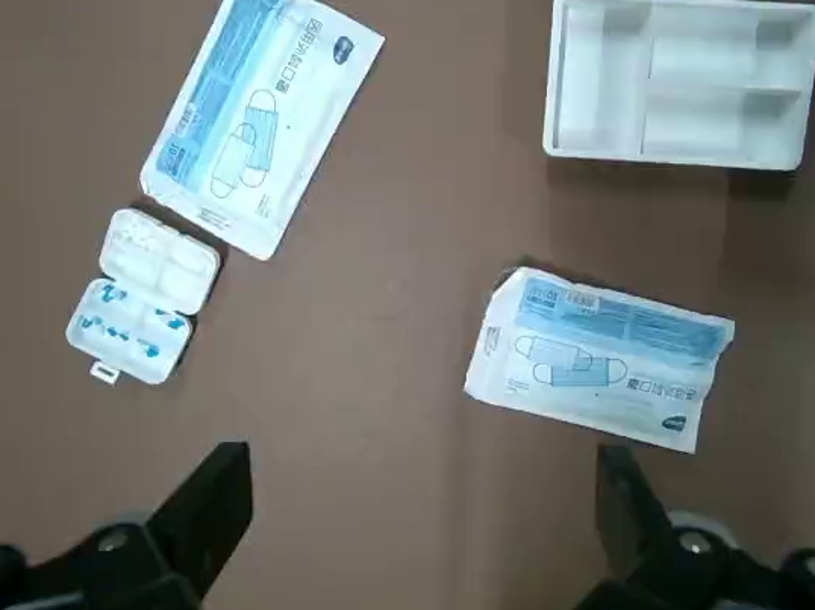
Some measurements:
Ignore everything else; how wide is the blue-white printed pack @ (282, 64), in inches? Approximately 5.7 inches
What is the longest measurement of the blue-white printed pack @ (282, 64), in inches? Approximately 9.5 inches
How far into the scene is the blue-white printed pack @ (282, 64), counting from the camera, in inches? Approximately 21.6 inches
